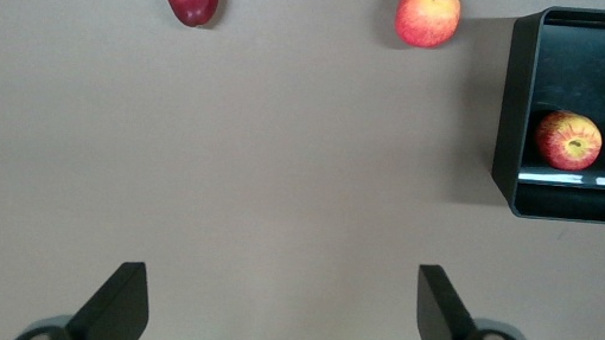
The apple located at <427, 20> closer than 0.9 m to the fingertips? yes
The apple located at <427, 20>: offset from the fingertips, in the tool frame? 0.143 m right / 0.138 m up / 0.375 m forward
